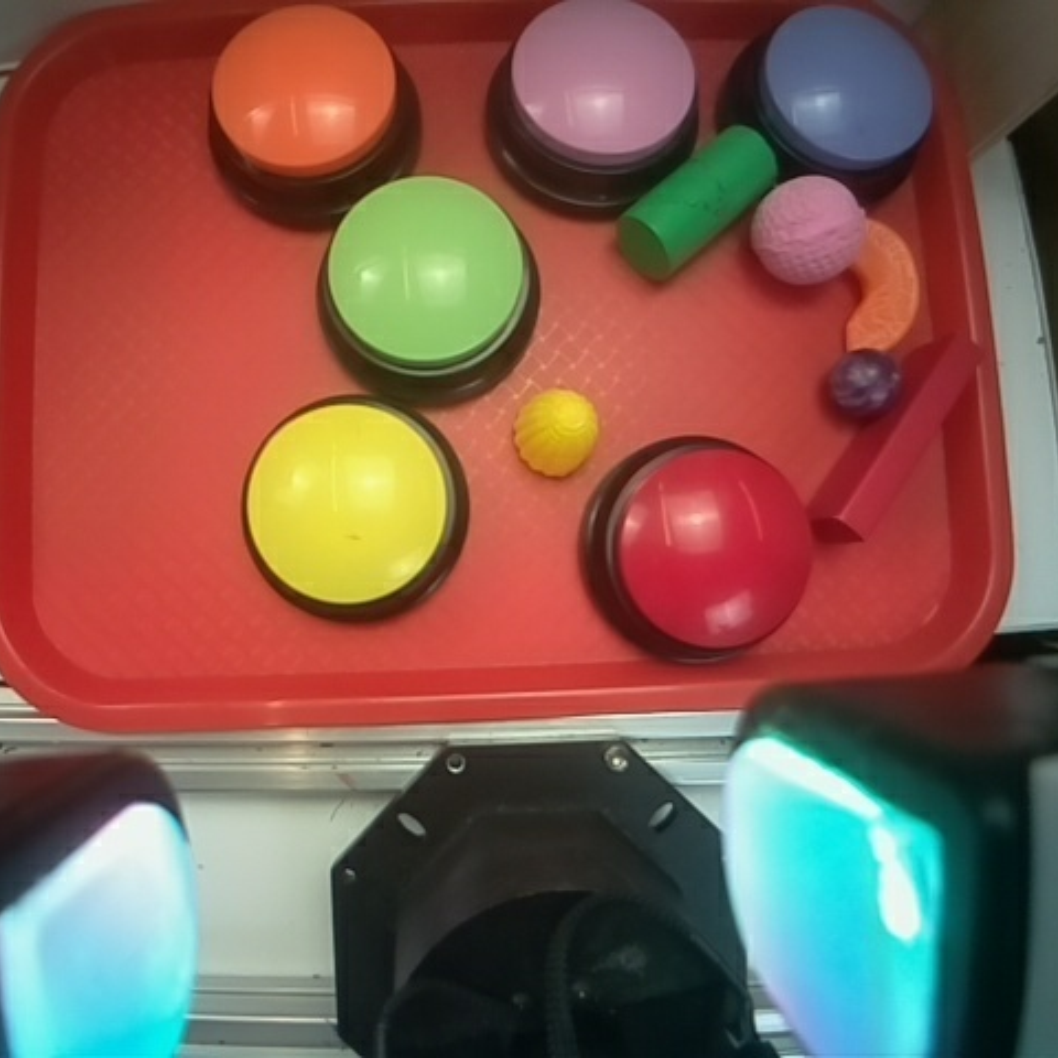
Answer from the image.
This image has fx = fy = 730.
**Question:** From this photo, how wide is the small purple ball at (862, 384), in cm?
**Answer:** About 2.6 centimeters

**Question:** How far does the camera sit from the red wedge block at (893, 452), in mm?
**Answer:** About 270 millimeters

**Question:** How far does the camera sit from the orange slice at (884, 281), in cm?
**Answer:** About 28.5 centimeters

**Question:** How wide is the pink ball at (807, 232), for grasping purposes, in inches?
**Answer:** About 1.6 inches

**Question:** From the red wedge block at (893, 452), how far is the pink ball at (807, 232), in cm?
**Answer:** About 8.9 centimeters

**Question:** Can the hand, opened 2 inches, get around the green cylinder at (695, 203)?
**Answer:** Yes

